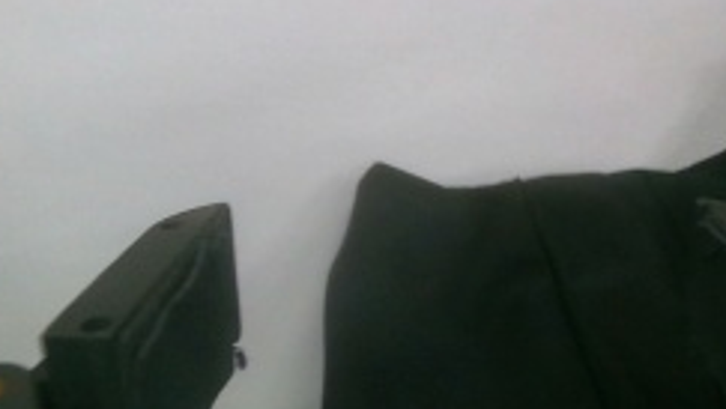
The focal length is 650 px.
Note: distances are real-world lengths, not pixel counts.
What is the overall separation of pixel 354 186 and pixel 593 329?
7.9 cm

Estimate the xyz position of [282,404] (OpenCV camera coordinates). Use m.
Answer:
(-0.019, 0.048, 0.155)

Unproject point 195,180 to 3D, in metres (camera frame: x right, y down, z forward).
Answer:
(-0.047, -0.007, 0.186)

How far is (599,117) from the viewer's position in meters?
0.232

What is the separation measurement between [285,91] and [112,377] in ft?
0.510

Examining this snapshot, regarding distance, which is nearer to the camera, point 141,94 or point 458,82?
point 141,94

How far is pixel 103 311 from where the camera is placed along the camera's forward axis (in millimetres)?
70

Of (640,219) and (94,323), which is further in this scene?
(640,219)

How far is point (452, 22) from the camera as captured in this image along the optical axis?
9.70 inches

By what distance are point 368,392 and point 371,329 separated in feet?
0.056

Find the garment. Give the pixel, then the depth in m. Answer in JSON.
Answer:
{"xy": [542, 350], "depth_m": 0.166}

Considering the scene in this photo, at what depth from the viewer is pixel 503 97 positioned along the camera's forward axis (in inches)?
8.99

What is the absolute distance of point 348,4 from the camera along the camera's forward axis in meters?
0.241

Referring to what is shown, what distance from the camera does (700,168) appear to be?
0.223 metres

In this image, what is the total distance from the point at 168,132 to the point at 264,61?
0.141 feet

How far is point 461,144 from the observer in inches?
8.33

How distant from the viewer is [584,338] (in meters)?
0.168

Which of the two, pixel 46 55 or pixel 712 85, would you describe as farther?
pixel 712 85
